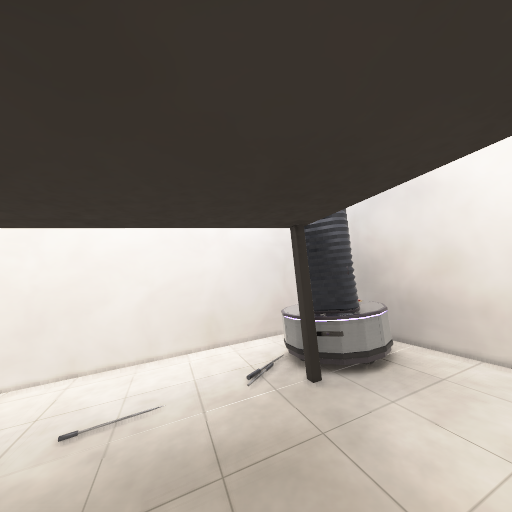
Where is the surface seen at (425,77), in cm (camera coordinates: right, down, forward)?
(21.2, -22.3, 27.5)

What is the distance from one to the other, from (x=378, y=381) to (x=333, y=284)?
44.2 centimetres

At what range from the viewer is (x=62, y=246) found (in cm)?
131.9

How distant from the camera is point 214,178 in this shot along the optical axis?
490 mm

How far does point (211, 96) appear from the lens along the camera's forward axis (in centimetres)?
27.3

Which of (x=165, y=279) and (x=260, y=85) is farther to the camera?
(x=165, y=279)

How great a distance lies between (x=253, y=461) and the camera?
0.571m

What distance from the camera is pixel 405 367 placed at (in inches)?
39.79

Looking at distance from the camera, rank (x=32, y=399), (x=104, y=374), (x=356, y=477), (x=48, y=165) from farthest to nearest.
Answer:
(x=104, y=374)
(x=32, y=399)
(x=356, y=477)
(x=48, y=165)

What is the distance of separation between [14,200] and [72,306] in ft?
3.435

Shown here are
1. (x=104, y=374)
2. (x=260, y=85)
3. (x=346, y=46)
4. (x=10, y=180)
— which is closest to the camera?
(x=346, y=46)

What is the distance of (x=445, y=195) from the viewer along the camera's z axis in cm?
109.5

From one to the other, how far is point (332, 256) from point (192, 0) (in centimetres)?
106.0

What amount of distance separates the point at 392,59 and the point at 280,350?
4.650ft

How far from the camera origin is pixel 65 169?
0.401m

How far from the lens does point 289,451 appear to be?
592mm

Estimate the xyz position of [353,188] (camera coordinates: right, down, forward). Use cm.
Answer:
(28.0, -19.4, 63.1)

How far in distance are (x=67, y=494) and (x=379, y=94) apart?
1.028 meters

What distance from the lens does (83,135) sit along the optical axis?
0.319 metres

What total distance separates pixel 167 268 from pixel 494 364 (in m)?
1.790

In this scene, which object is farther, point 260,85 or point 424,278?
point 424,278

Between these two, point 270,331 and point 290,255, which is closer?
point 270,331

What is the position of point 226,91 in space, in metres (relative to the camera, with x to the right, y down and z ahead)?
(-0.036, -0.200, 0.268)
